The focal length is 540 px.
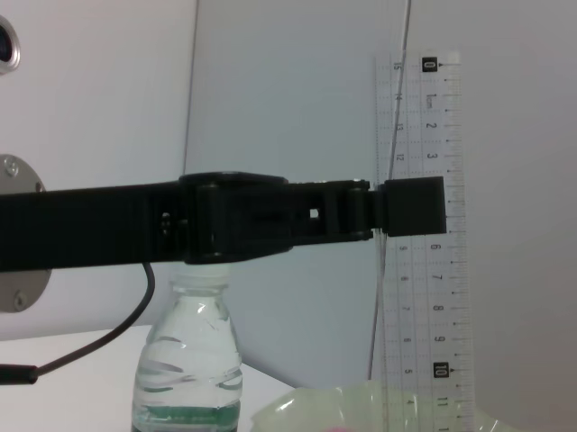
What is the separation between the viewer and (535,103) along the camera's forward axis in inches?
16.57

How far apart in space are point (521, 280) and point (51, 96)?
582 millimetres

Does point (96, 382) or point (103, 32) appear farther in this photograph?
point (103, 32)

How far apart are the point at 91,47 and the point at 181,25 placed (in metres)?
0.146

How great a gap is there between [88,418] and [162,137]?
17.32 inches

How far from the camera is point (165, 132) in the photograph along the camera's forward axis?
810 millimetres

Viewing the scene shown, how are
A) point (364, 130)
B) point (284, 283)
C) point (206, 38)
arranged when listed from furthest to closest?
point (206, 38), point (284, 283), point (364, 130)

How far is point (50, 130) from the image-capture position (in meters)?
0.696

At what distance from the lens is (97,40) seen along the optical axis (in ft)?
2.354

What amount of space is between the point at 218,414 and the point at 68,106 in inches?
21.26

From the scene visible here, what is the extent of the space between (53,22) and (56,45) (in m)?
0.027

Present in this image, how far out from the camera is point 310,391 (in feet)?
1.458

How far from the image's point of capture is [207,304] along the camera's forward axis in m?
0.304

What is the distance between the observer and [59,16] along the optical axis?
0.681m

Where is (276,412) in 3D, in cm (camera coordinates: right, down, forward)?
(-1.4, 14.5, 40.6)

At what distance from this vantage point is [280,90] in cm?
65.6

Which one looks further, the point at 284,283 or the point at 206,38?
the point at 206,38

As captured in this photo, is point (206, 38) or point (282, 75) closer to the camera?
point (282, 75)

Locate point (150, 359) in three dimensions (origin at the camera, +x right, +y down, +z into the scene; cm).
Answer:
(-7.9, 7.8, 29.9)

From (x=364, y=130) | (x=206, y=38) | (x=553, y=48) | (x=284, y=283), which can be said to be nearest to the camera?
(x=553, y=48)

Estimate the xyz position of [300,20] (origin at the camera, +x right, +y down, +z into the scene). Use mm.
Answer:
(7, -227, 630)

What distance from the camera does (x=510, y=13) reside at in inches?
17.21

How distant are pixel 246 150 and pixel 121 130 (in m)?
0.187
